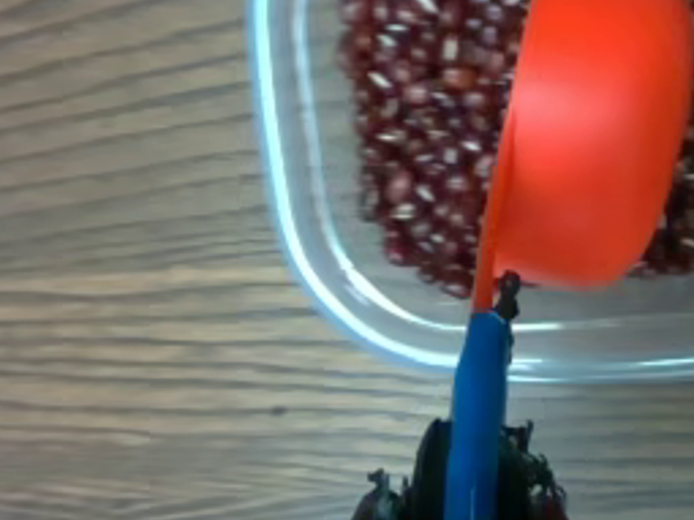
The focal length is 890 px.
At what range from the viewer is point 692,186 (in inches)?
7.88

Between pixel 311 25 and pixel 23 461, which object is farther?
pixel 23 461

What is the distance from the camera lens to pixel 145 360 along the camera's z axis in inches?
11.39

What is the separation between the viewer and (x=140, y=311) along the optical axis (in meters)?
0.29

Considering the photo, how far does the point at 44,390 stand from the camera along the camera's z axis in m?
0.30

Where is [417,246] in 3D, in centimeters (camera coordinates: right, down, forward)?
(1.8, -0.3, 21.1)

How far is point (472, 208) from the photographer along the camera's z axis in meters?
0.21

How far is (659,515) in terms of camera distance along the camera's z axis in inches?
9.63

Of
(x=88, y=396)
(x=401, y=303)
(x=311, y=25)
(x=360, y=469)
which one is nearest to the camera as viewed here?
(x=311, y=25)

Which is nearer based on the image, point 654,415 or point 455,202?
point 455,202

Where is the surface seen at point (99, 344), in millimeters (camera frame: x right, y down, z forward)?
(-75, 26, 294)

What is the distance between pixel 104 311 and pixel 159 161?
5.1 cm

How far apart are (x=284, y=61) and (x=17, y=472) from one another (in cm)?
18.8

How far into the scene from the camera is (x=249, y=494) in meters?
0.28

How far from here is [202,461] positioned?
28.8cm

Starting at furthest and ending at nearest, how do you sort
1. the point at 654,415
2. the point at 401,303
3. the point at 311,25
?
the point at 654,415
the point at 401,303
the point at 311,25

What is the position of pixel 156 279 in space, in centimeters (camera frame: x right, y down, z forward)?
(-5.6, 0.5, 28.4)

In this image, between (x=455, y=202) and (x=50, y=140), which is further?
(x=50, y=140)

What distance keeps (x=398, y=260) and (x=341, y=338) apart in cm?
6.4

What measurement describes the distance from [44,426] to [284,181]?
158 mm

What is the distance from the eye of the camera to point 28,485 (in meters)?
0.31

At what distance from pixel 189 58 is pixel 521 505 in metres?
0.21
